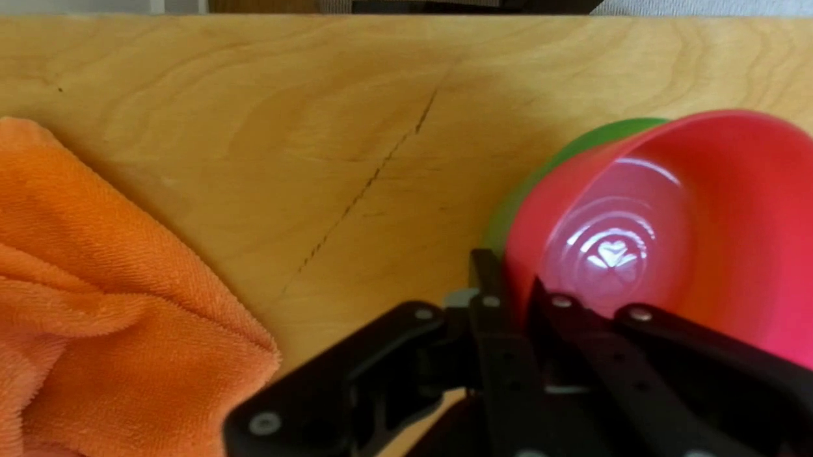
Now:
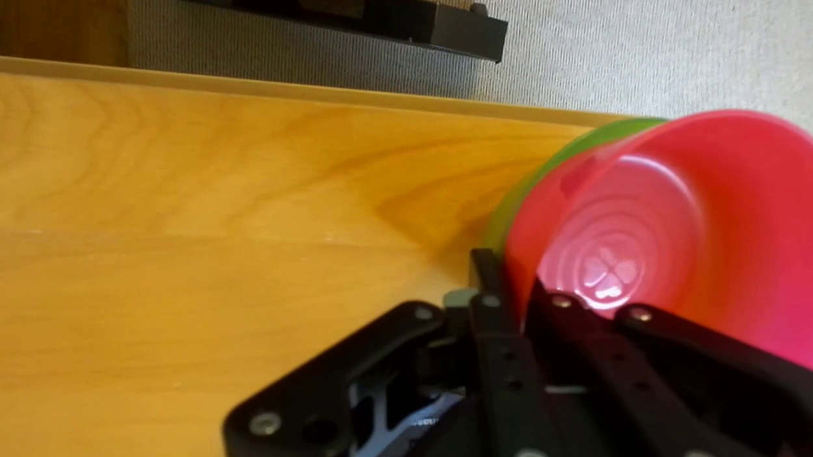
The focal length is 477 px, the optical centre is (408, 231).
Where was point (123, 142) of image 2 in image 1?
[775, 73]
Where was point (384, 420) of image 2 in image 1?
on the gripper
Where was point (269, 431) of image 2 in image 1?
on the gripper
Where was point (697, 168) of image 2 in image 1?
moved
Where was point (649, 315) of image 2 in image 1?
on the gripper
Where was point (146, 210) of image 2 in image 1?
hidden
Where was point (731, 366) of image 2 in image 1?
on the gripper
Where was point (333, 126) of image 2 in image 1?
out of view
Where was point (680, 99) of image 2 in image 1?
out of view
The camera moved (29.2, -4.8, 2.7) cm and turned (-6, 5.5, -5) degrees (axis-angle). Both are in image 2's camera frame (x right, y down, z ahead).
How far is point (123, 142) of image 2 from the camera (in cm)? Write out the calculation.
In image 1: (775, 73)
Lens distortion: small
Corrected for the turn = (775, 73) rotated by (6, -5.5, 5) degrees = (732, 59)
Disparity in x = 732 - 123 = 609 px
Pixels from centre = 732 - 408 = 324 px
Depth = (focal length · move right - pixels from centre · move ahead) / disparity = (477 · 29.2 - 324 · 2.7) / 609 = (13928.4 - 874.8) / 609 = 13053.6 / 609 = 21.4 cm
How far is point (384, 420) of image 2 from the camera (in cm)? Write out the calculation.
In image 1: it moves with the camera, so can't triangulate
Depth by eye ≈ 10.7 cm
